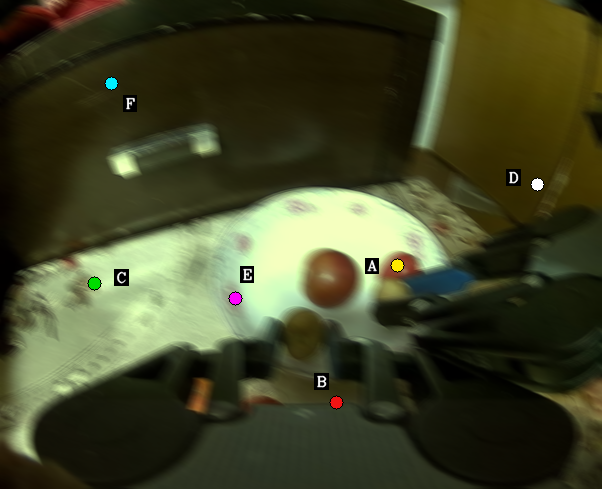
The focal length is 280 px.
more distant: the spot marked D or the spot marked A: The spot marked D.
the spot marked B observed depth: 6.6in.
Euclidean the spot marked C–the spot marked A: 10.9in.
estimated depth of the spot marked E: 7.8in.
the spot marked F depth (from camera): 5.8in.
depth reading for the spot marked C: 8.6in.
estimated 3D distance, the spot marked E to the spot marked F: 7.9in.
